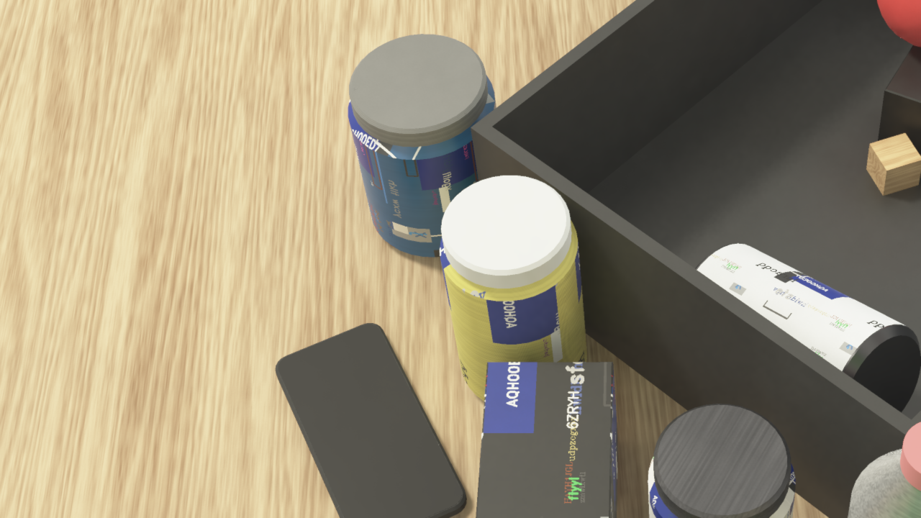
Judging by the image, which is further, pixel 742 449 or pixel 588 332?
pixel 588 332

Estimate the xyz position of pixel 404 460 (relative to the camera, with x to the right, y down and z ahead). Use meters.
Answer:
(-0.031, 0.112, 0.923)

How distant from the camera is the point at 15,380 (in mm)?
997

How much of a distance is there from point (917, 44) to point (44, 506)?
1.894ft

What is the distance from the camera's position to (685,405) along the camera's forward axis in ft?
3.054

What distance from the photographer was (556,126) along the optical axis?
0.967 m

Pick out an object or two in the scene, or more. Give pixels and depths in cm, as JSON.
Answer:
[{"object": "phone", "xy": [368, 429], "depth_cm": 93.8}]

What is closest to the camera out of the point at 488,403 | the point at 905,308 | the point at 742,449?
the point at 742,449

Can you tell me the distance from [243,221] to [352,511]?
23.4 cm

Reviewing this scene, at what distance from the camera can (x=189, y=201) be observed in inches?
42.19

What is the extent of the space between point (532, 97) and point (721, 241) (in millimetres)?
157

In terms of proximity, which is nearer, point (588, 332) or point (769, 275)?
point (769, 275)

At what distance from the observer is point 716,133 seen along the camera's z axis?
105.5 centimetres

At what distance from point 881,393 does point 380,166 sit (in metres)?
0.308

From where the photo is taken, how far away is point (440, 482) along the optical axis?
91.2 centimetres

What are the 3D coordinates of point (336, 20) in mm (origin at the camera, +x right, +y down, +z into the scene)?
(-87, -167, 1163)

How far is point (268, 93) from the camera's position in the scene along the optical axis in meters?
1.125

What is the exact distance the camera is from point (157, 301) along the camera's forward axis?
40.28 inches
